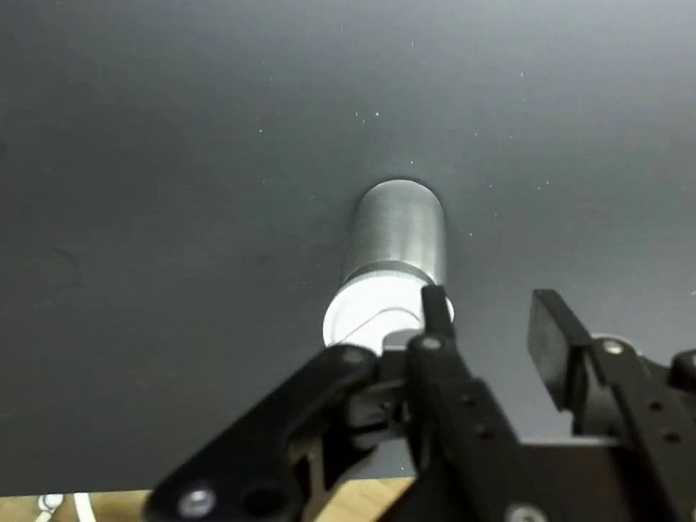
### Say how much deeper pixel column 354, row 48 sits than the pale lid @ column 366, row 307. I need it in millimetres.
162 mm

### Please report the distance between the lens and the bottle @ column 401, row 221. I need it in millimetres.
450 mm

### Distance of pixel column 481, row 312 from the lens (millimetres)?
609 mm

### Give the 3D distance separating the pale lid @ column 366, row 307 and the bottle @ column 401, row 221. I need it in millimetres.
125 mm

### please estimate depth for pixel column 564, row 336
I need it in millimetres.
133 mm

